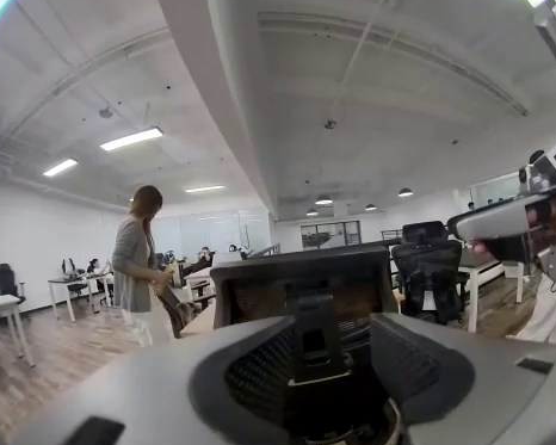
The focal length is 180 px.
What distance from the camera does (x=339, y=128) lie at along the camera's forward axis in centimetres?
328.6

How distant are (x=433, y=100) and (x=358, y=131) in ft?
5.318

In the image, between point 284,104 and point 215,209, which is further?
point 215,209

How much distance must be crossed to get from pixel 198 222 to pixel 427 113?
6.255 m

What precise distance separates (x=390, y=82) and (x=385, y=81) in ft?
0.283

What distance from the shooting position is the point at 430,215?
14.775 ft

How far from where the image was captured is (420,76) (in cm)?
171.0

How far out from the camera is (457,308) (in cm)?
77.5

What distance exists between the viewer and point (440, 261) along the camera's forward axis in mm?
861

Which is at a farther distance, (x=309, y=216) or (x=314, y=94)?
(x=309, y=216)

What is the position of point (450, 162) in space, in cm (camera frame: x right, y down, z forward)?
(500.0, -190.9, 368.6)

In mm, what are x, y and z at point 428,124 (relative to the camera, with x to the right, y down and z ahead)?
(3051, -2172, 2688)

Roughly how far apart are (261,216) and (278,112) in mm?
3009

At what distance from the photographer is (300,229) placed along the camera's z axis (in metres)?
5.587

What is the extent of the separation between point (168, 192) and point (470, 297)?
7004 mm

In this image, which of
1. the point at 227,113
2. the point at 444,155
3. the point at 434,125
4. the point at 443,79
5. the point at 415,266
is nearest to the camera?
the point at 415,266

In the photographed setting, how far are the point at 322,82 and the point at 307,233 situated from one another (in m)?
4.155

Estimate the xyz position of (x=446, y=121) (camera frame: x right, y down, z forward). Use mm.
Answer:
(3355, -2233, 2421)

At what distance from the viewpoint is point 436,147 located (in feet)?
10.967

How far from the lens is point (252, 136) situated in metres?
1.909

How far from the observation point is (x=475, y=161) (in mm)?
3329

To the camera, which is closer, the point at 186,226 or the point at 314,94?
the point at 314,94

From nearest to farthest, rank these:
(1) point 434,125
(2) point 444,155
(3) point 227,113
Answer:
(3) point 227,113, (1) point 434,125, (2) point 444,155
